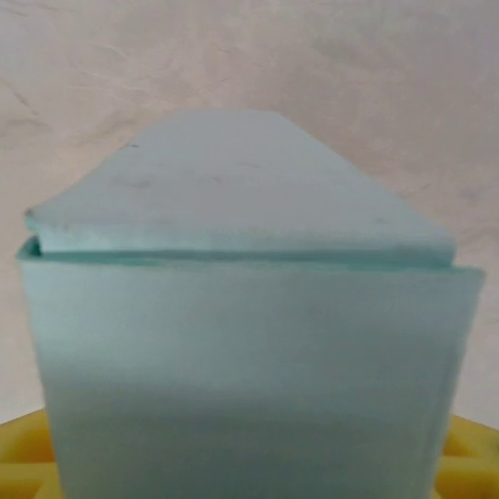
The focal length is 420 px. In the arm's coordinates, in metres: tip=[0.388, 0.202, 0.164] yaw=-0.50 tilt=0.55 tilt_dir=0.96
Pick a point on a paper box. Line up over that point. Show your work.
Paper box: at (239, 339)
Going straight down, the gripper lands at: (230, 402)
Offset right in the picture ≈ -0.002 m
Offset up in the picture ≈ 0.021 m
Picture right, in the arm's axes = (cos(yaw), sin(yaw)) = (cos(-0.50), sin(-0.50)) = (0.878, -0.479)
Picture up, in the arm's axes = (-sin(yaw), cos(yaw)) = (0.479, 0.878)
Move = offset right · picture right + offset up · picture up = -0.002 · (0.878, -0.479) + 0.021 · (0.479, 0.878) = (0.008, 0.019) m
New position = tip + move = (0.388, 0.202) + (0.008, 0.019) = (0.396, 0.221) m
Length of the move = √(0.008² + 0.019²) = 0.021 m
Already lined up (within 0.02 m)? 0.021 ≥ 0.02, so no
